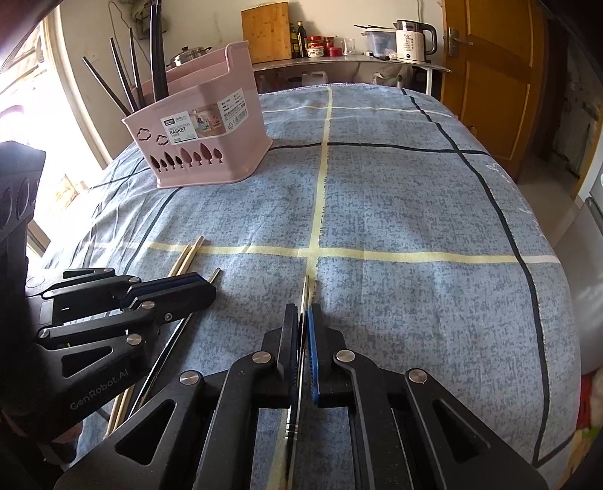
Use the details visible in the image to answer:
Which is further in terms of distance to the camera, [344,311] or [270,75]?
[270,75]

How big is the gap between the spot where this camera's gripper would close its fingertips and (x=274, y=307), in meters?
0.017

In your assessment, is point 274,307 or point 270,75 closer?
point 274,307

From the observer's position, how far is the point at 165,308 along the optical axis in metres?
0.106

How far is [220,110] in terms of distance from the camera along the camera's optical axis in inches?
6.53

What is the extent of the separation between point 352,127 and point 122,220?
312 millimetres

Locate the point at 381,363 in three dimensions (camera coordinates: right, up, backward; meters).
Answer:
(0.041, -0.056, -0.103)

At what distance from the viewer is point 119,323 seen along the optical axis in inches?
3.06

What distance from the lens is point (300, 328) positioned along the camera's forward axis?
0.376ft

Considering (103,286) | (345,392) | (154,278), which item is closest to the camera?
(345,392)

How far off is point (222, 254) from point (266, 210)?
5.1 centimetres

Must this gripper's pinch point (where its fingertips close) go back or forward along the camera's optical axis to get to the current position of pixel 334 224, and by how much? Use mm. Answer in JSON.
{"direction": "forward", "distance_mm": 34}

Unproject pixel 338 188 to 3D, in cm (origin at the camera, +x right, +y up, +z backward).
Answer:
(3.2, 5.3, -18.5)

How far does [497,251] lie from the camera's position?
0.123 m

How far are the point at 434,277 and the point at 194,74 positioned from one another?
28.0 cm

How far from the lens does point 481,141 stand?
39.12 inches

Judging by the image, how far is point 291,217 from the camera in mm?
174

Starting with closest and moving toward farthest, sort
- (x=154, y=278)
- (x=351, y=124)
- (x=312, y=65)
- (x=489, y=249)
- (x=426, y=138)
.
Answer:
(x=489, y=249) → (x=154, y=278) → (x=426, y=138) → (x=351, y=124) → (x=312, y=65)

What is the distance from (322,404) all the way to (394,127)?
30.7 centimetres

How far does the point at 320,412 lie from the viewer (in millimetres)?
93

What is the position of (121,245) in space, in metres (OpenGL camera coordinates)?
(-0.189, 0.009, -0.193)

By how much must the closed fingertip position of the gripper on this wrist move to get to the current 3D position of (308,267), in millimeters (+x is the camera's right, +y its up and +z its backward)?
(4, 28, -15)

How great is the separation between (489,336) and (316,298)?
0.358 ft

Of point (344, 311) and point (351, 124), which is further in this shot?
point (351, 124)

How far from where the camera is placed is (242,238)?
170 mm

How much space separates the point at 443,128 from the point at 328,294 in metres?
0.293

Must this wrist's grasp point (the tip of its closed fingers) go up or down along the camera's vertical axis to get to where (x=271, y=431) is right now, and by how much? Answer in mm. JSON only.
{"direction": "down", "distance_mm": 51}
